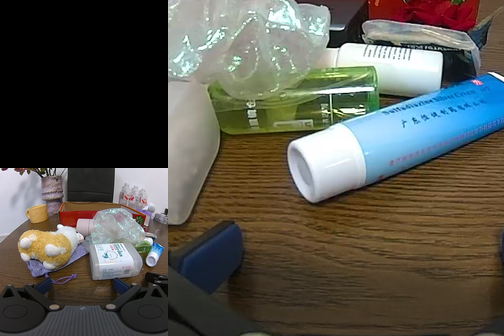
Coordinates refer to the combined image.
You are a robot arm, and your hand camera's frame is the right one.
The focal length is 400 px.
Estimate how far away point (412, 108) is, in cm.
18.6
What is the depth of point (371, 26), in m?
0.226
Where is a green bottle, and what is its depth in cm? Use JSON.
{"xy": [299, 105], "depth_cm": 18.9}
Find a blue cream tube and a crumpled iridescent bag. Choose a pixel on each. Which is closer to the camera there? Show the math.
Blue cream tube: pixel (406, 132), depth ≈ 17.4 cm
Crumpled iridescent bag: pixel (197, 30), depth ≈ 15.1 cm
Compare the depths: 15.1 < 17.4
Answer: crumpled iridescent bag
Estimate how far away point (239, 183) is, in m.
0.178
